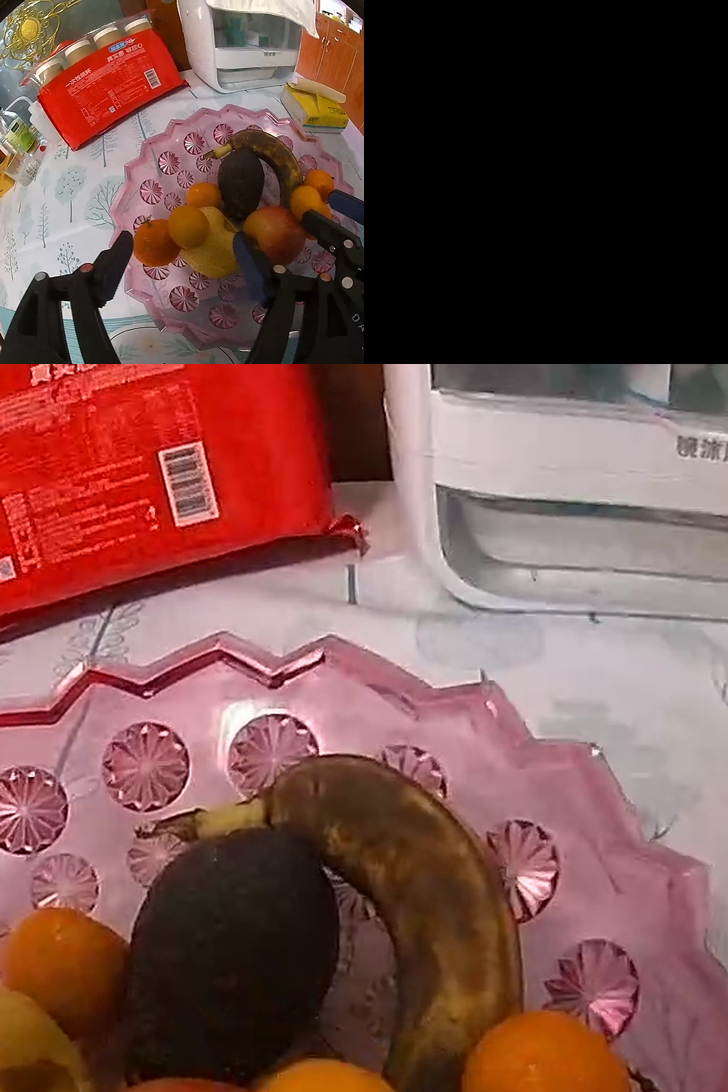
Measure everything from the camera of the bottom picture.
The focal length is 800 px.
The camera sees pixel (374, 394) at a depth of 0.472 m.
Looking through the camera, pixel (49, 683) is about 0.371 m away.
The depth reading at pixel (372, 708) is 0.244 m.
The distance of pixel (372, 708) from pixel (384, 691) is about 0.007 m.
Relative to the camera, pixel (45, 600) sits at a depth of 0.389 m.
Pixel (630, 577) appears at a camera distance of 0.376 m.
